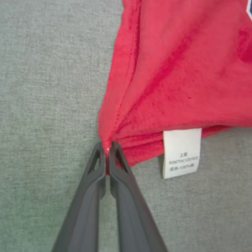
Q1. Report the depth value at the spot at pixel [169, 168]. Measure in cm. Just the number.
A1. 11.6

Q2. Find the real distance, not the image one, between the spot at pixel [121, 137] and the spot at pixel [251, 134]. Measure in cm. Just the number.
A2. 11.1

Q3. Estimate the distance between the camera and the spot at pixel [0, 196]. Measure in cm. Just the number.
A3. 8.5

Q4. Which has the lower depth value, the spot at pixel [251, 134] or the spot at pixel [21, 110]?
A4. spot at pixel [21, 110]

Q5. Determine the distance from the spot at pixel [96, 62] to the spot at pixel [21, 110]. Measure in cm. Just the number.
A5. 5.8

